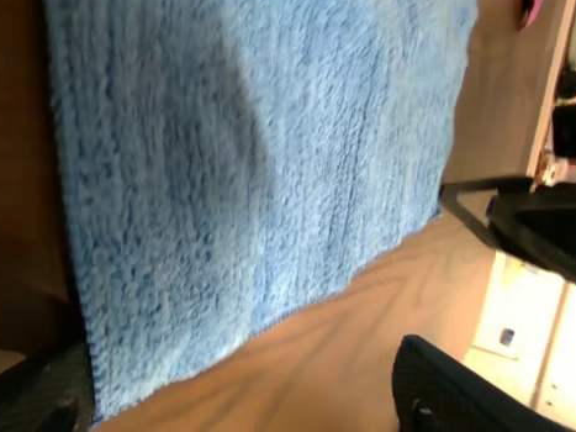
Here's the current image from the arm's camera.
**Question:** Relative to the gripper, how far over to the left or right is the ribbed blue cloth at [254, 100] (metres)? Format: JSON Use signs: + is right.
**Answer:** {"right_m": 0.004}

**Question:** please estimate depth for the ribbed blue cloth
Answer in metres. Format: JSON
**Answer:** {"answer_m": 0.110}

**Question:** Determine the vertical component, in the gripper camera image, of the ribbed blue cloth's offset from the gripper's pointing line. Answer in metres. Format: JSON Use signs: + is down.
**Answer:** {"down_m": -0.051}

